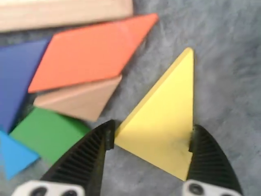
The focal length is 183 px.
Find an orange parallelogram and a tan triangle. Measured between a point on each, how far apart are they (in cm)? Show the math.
Orange parallelogram: at (92, 54), depth ≈ 9.2 cm
Tan triangle: at (77, 98), depth ≈ 10.2 cm
Offset across the image ≈ 2.4 cm
Depth offset = 10.2 − 9.2 = 1.0 cm
Straight-line distance = √(offset across the image² + depth offset²) = √(2.4² + 1.0²) = 2.6 cm
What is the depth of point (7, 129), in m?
0.11
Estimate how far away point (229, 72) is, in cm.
10.3
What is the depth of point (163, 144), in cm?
11.6
